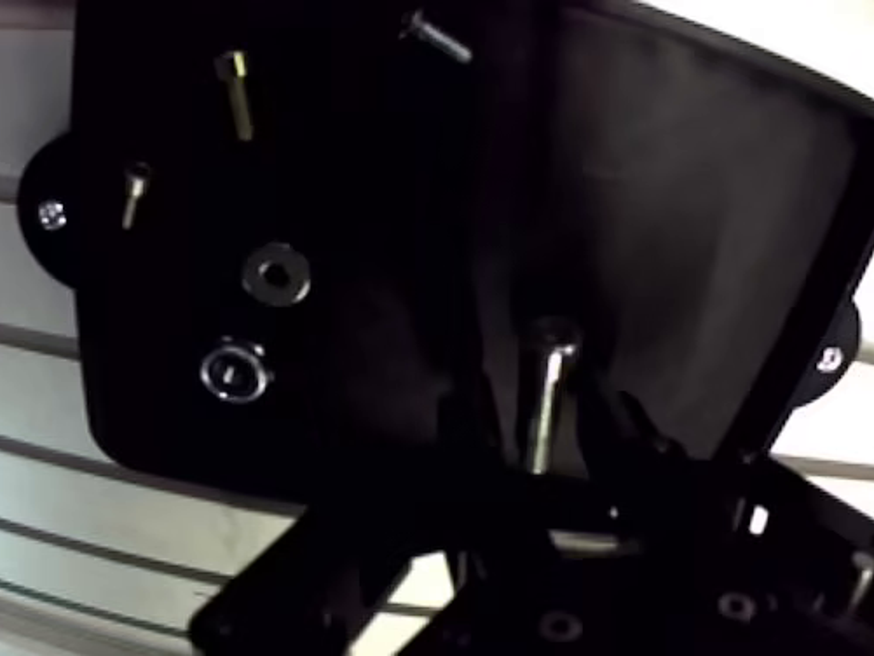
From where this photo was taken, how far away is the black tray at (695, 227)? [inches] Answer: 6.2 inches
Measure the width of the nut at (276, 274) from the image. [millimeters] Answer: 17 millimeters
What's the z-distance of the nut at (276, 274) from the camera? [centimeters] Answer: 16.5 centimeters
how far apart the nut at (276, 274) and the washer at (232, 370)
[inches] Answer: 1.2 inches
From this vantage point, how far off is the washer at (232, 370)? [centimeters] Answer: 17.5 centimeters
